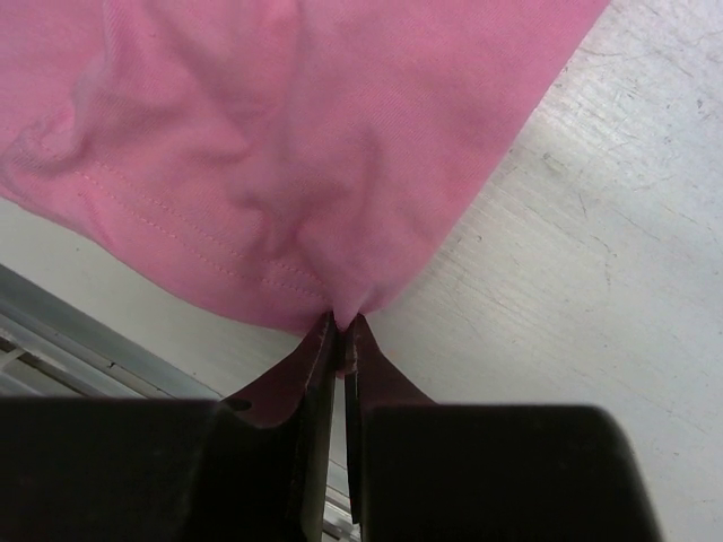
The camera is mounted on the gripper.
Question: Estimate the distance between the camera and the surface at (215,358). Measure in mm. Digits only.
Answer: 164

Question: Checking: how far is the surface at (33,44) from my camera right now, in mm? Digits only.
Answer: 128

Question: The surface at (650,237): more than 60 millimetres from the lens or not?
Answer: Yes

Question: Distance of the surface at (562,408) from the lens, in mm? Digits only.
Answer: 35

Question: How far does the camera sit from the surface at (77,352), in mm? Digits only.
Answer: 189

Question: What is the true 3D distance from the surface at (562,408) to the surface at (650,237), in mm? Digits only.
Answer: 120

